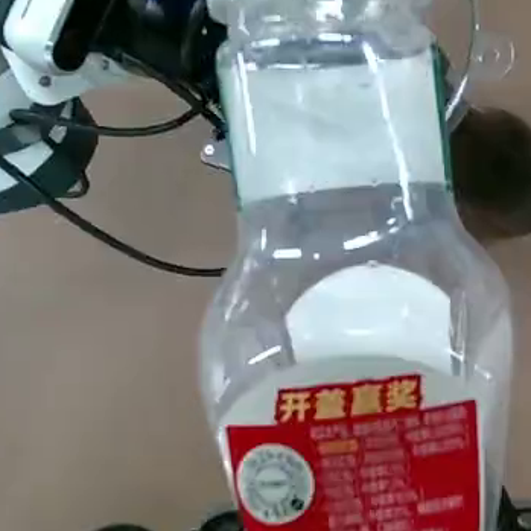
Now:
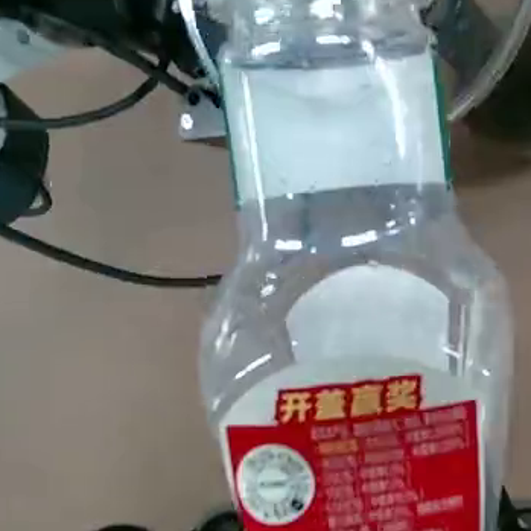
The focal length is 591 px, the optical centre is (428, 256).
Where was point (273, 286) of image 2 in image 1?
moved
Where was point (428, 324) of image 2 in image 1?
moved
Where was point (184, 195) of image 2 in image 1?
[202, 211]
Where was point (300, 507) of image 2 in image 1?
moved
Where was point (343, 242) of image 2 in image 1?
moved
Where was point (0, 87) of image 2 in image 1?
[75, 98]
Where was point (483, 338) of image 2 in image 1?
moved
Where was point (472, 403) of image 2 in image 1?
moved
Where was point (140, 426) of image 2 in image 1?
[117, 414]
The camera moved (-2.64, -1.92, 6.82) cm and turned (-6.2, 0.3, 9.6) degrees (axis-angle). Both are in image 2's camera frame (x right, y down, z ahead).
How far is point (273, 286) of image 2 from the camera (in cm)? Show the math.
Same point in image 1: it moved, so can't triangulate
Estimated depth ~ 9.8 cm
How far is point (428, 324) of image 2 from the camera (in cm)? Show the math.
Same point in image 1: it moved, so can't triangulate
Estimated depth ~ 9.6 cm
